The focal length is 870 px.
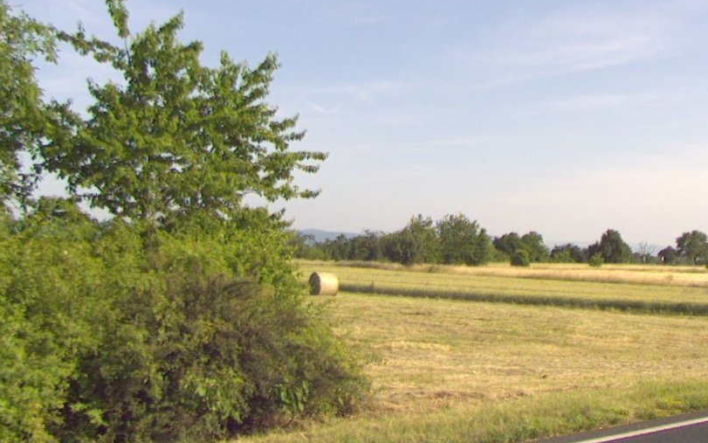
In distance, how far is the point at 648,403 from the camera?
990 centimetres

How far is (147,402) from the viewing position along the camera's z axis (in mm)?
8691

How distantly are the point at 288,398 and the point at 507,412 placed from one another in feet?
7.81

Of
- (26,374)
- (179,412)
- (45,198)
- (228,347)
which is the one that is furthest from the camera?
(45,198)

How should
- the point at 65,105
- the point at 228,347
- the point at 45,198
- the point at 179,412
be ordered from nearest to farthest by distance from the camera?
the point at 179,412, the point at 228,347, the point at 45,198, the point at 65,105

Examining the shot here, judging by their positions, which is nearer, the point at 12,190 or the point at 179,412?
the point at 179,412

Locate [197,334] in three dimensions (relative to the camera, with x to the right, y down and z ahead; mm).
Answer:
(-1616, 1127, 9010)

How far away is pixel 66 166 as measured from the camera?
56.5 ft

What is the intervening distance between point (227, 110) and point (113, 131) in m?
2.14

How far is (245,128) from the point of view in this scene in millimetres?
17882

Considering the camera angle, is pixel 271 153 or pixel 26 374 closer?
pixel 26 374

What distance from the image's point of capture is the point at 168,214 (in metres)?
16.2

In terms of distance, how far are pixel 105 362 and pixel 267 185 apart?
898 centimetres

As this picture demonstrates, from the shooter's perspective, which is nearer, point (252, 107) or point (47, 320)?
point (47, 320)

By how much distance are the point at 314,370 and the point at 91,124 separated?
32.2 feet

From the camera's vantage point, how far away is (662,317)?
119ft

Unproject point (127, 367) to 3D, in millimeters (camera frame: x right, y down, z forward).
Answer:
(-2228, 1383, 8540)

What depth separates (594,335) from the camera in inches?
1112

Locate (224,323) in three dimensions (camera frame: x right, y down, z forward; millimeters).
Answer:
(-1397, 1074, 9409)

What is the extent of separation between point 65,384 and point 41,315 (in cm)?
68

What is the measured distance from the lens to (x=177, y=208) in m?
18.5

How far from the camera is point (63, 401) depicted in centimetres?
848

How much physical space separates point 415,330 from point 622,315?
1225 centimetres
